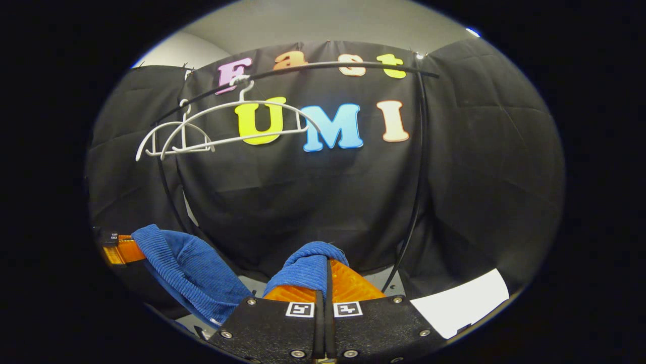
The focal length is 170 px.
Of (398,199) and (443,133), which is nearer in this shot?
(443,133)

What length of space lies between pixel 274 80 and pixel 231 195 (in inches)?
33.47

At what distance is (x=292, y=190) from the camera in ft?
2.948

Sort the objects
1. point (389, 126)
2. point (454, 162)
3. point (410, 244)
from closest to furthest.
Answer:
point (454, 162) < point (389, 126) < point (410, 244)

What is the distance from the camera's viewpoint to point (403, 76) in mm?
757

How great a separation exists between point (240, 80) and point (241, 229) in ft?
3.170

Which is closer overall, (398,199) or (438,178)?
(438,178)

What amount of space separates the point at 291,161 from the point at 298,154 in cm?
5.4

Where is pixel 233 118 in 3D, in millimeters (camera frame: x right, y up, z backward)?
(-546, 464, -787)

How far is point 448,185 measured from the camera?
70.2 cm

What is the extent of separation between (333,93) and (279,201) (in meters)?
0.782

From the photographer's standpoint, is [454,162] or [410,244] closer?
[454,162]

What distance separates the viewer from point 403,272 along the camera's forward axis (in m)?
1.074

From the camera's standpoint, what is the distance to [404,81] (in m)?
0.776

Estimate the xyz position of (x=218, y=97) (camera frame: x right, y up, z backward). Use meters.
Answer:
(-0.693, 0.654, -0.738)

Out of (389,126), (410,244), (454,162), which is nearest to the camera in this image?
(454,162)

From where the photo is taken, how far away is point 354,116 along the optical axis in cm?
84.7

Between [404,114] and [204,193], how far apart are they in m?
1.413

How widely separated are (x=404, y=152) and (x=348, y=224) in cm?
61.1

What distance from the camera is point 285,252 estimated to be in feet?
3.267

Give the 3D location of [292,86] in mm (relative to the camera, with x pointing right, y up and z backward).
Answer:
(-184, 672, -782)

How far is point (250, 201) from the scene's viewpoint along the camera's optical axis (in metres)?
0.887

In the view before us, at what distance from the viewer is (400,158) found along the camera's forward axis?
2.973 ft
